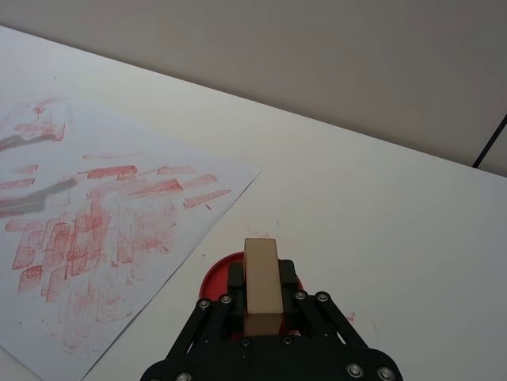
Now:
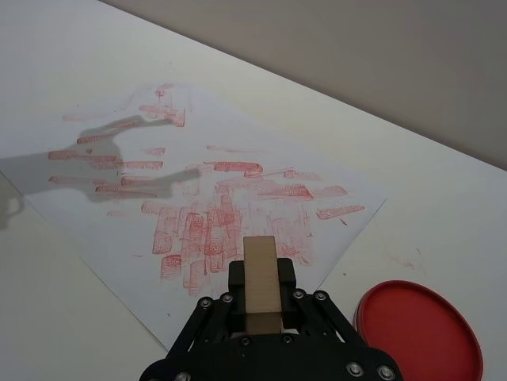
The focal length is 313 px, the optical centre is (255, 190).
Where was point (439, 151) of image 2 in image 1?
[312, 126]
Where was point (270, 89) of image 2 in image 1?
[156, 90]
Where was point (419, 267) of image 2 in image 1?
[275, 236]
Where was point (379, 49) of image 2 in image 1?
[248, 39]
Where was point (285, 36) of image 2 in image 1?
[165, 37]
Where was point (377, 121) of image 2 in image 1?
[257, 106]
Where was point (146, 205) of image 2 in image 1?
[11, 224]
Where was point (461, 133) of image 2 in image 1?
[332, 107]
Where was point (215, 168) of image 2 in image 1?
[89, 176]
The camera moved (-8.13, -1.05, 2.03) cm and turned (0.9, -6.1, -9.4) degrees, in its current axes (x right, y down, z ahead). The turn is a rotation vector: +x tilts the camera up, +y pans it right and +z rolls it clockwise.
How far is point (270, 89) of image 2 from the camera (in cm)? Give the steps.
In image 1: (156, 90)
Lens distortion: small
Without the rotation = (156, 90) rotated by (-0.9, 6.1, 9.4) degrees = (208, 86)
Disparity in x = 208 − 270 = -62 px
Pixels from centre = 208 − 255 = -47 px
Depth = (focal length × move right − pixels from centre × move ahead) ÷ disparity = (313 × (-8.13) − (-47) × 2.03) ÷ (-62) = (-2544.69 − (-95.41)) ÷ (-62) = -2449.28 ÷ (-62) = 39.5 cm
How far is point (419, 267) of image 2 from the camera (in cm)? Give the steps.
In image 1: (275, 236)
Lens distortion: small
Without the rotation = (275, 236) rotated by (-0.9, 6.1, 9.4) degrees = (300, 247)
Disparity in x = 300 − 419 = -119 px
Pixels from centre = 300 − 255 = 45 px
Depth = (focal length × move right − pixels from centre × move ahead) ÷ disparity = (313 × (-8.13) − 45 × 2.03) ÷ (-119) = (-2544.69 − 91.35) ÷ (-119) = -2636.04 ÷ (-119) = 22.2 cm
